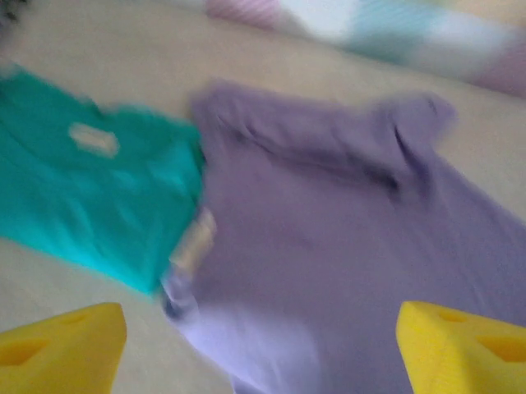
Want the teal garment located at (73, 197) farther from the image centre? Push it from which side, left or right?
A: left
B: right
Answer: B
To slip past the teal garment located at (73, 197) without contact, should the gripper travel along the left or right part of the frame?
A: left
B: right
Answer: B
